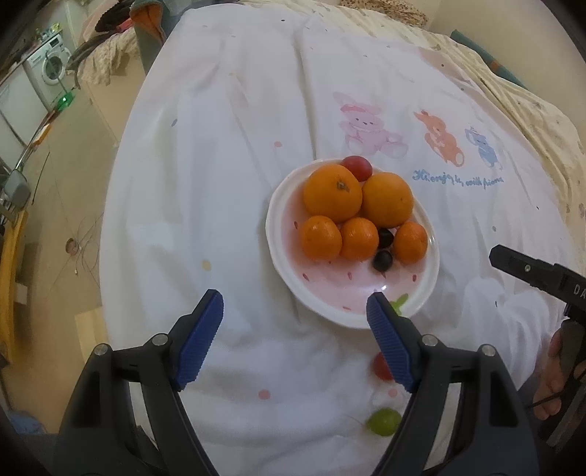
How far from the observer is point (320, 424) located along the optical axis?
151mm

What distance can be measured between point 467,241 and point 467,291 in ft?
0.244

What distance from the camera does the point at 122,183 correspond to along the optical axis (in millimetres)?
218

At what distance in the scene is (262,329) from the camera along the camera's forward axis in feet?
0.610

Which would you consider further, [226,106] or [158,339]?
[226,106]

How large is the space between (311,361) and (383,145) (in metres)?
0.304

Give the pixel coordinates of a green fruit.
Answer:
(384, 422)

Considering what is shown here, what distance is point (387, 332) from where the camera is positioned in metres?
0.084

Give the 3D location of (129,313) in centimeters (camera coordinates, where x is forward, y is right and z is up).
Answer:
(16.9, -15.9, -7.4)

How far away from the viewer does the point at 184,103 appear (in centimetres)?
23.4

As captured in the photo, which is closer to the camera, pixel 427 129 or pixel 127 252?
pixel 127 252

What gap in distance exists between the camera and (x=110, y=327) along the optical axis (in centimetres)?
17.0

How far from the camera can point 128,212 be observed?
20.0 cm

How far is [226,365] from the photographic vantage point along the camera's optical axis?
164 mm

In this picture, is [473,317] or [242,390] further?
[473,317]

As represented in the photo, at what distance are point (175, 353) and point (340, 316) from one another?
145 millimetres

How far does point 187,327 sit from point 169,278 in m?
0.116

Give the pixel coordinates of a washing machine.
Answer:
[47,70]

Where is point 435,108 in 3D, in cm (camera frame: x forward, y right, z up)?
(37.7, 32.6, 29.5)

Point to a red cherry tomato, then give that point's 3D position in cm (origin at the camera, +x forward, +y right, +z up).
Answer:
(380, 368), at (17.4, 8.1, -12.2)
